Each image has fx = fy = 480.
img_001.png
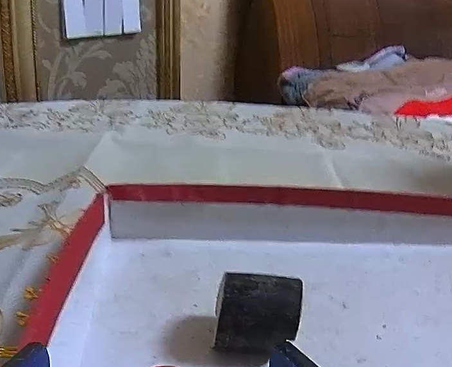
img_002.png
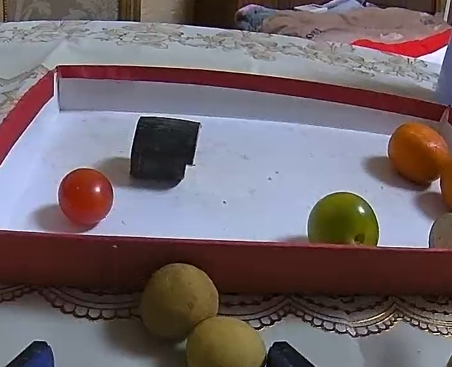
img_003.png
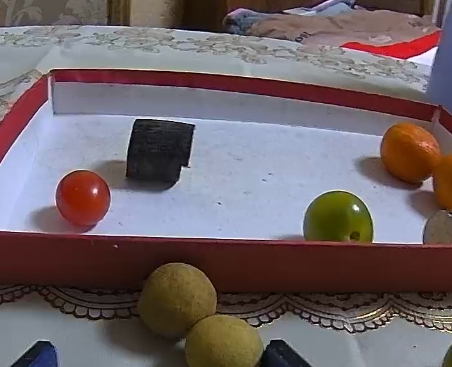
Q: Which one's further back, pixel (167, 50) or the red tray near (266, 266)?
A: pixel (167, 50)
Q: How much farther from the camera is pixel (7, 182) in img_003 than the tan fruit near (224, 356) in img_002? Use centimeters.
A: 8.4cm
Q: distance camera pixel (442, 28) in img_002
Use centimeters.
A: 173.2cm
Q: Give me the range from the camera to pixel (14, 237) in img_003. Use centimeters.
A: 16.1cm
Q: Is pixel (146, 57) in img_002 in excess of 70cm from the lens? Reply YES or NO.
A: NO
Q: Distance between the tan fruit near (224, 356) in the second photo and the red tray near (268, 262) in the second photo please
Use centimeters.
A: 4.6cm
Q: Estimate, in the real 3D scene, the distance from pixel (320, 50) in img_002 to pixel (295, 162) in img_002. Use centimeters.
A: 35.4cm
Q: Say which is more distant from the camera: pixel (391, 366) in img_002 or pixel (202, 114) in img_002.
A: pixel (202, 114) in img_002
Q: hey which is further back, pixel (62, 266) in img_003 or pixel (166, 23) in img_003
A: pixel (166, 23) in img_003
